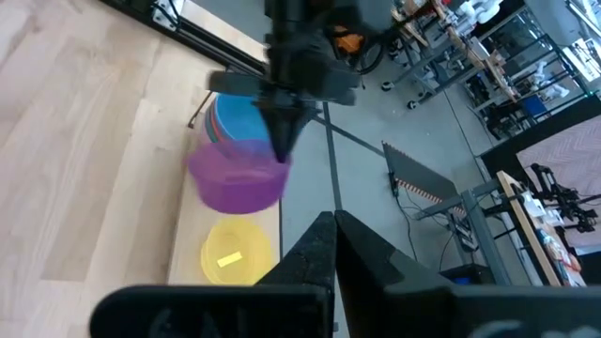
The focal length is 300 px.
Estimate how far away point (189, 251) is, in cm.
46.8
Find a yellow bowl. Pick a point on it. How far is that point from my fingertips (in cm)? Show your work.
Where the fingertips would meet: at (331, 222), depth ≈ 10.9 cm
Yellow bowl: at (237, 258), depth ≈ 51.0 cm
Forward = object depth − fingertip depth = 51.0 − 10.9 = 40.1 cm
Right of the fingertips ≈ -12.0 cm
Down from the fingertips ≈ 12.9 cm
Total distance = √(forward² + right² + down²) = √(40.1² + (-12.0)² + 12.9²) = 43.8 cm
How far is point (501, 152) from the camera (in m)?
4.646
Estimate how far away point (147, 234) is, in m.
0.482
